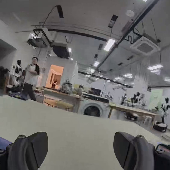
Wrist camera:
Has the pale cloth-covered table @ (76, 126) got more than 0.3 m of space between it and the camera? yes
Estimate the real-world distance between the pale cloth-covered table @ (76, 126) and point (25, 56). Measure in m. 5.96 m
Are the camera and point (85, 158) separated by more than 0.6 m? no
For this image, is the camera closer to point (17, 82) or not, when compared with point (86, 140)? no
Please tell me the depth of point (140, 41) as seen from the camera. Measure in m. 2.67 m
